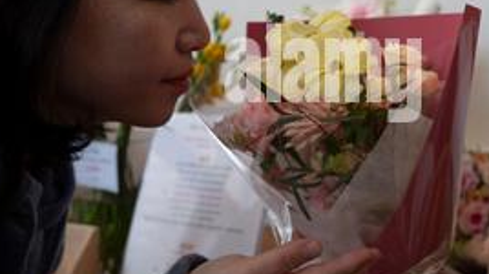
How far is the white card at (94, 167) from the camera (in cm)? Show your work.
Endpoints: (97, 140), (97, 190)
True span ≈ 8.2 cm
Span in the image = 190 − 140 = 50 px
Focal length ≈ 550 px
Distance from the camera = focal length × true span / span in the image = 550 × 8.2 / 50 = 90.2 cm
